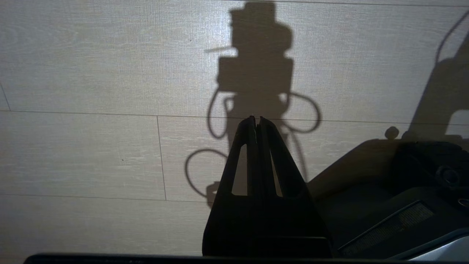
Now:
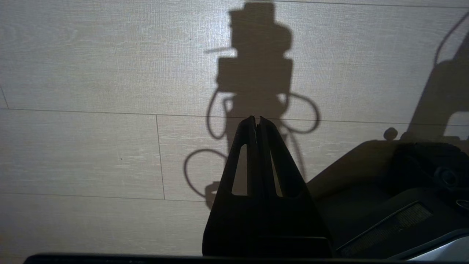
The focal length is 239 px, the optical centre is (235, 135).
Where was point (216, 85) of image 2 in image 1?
[216, 85]
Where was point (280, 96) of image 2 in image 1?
[281, 96]
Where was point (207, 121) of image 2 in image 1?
[208, 122]
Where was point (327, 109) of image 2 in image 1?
[327, 109]
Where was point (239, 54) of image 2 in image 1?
[240, 54]
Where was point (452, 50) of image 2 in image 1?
[453, 49]
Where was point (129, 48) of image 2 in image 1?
[129, 50]
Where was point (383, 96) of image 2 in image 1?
[384, 95]
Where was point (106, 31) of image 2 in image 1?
[106, 32]
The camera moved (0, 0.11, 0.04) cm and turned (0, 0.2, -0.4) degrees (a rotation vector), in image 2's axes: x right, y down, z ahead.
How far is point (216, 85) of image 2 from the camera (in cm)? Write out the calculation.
In image 1: (216, 85)
Lens distortion: small
With the camera's turn undone = (216, 85) rotated by (0, -0.2, 0.4) degrees = (216, 85)
Shift in x = 216 - 216 = 0 px, too small to triangulate
Depth ≈ 42.6 cm
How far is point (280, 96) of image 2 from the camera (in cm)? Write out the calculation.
In image 1: (281, 96)
Lens distortion: small
With the camera's turn undone = (281, 96) rotated by (0, -0.2, 0.4) degrees = (280, 96)
Shift in x = 280 - 280 = 0 px, too small to triangulate
Depth ≈ 43.1 cm
